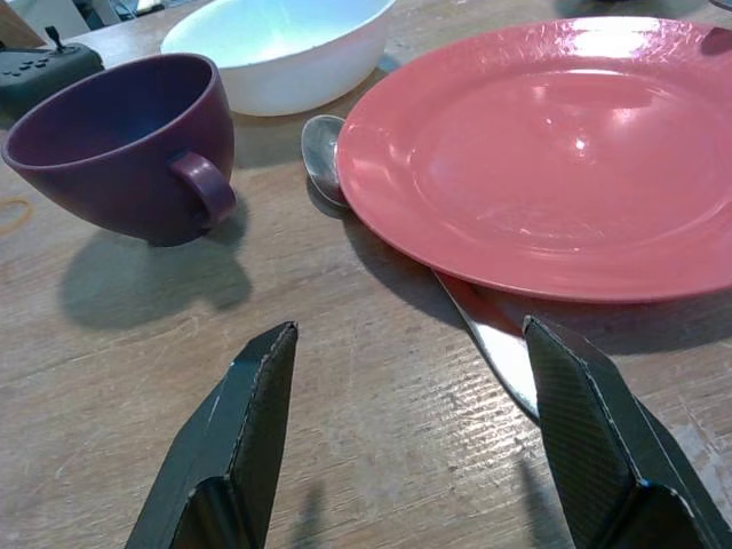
Input: Would the purple cup make it through a 10 cm-wide passage? Write 1 for yes and 0 for no.
Output: 1
Input: Not the pixel distance, the real one: how far is the purple cup from the spoon?
Output: 9.5 cm.
Input: Could you estimate how far the spoon is from the camera?
Output: 23.9 cm.
